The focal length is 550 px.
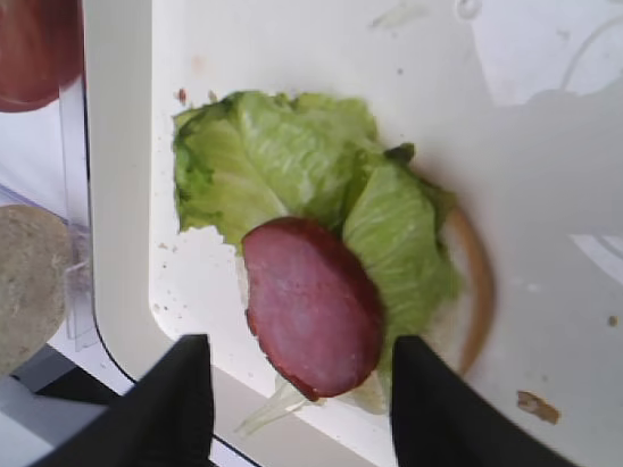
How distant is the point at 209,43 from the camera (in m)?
0.19

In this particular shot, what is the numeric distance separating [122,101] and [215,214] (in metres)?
0.07

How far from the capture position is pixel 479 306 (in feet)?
0.54

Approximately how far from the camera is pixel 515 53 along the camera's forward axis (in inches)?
5.61

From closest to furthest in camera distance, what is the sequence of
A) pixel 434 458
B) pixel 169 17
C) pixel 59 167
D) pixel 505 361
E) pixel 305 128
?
pixel 434 458 → pixel 305 128 → pixel 505 361 → pixel 169 17 → pixel 59 167

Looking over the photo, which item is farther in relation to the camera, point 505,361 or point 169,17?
point 169,17

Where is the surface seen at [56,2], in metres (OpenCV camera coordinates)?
(-0.089, -0.080, 0.193)

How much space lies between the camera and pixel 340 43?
0.547ft

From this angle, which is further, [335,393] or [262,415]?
[262,415]

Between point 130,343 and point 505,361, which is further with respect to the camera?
point 130,343

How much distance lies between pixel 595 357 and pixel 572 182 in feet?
0.17

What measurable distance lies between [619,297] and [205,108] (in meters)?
0.12

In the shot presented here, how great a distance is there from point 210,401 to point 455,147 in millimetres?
97

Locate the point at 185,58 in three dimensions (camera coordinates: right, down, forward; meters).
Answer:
(-0.046, -0.064, 0.202)

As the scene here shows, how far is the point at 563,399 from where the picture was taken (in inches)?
6.74

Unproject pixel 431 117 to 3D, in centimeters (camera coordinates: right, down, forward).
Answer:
(3.4, -3.3, 16.0)

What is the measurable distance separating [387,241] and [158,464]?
8.7 cm

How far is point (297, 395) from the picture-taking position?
19.9cm

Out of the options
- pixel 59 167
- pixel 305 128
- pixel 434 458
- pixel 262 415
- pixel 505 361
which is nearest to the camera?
pixel 434 458

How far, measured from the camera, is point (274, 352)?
0.19 metres

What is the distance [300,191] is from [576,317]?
0.09m

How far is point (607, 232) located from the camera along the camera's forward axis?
0.15 metres

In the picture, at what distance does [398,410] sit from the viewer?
0.11 meters
